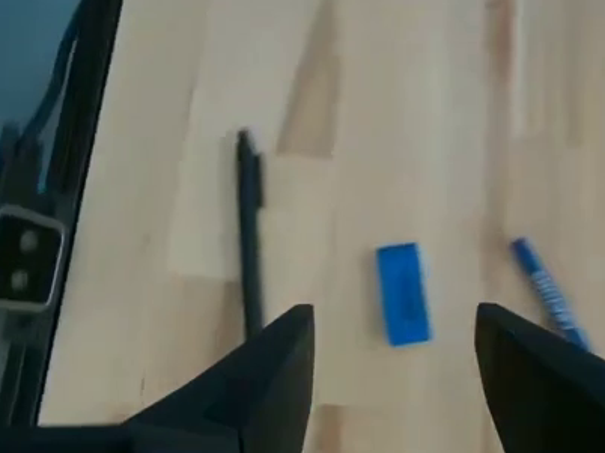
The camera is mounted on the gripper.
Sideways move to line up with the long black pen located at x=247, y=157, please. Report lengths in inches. Left 2.7 inches
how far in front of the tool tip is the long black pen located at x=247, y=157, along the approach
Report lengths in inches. 6.4 inches
